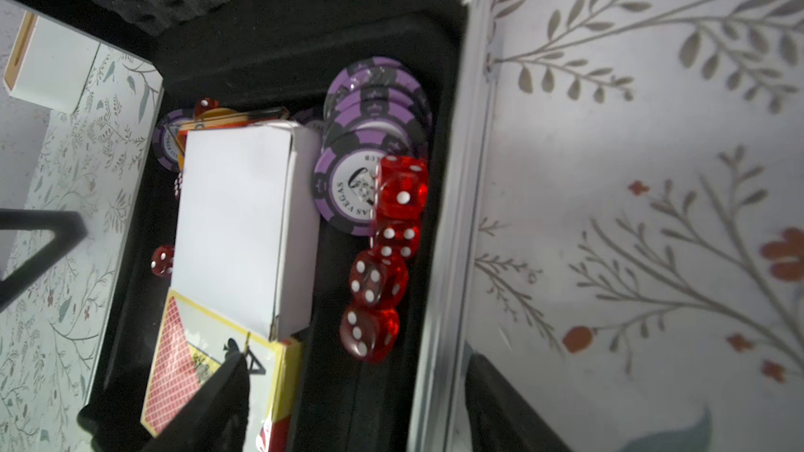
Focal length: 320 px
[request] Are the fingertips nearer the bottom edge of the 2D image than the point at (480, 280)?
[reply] Yes
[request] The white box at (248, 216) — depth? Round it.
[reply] 0.13 m
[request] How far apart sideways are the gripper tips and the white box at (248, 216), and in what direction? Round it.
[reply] Left by 0.05 m
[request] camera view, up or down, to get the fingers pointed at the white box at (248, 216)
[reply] Up
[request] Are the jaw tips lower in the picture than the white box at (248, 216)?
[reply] Yes
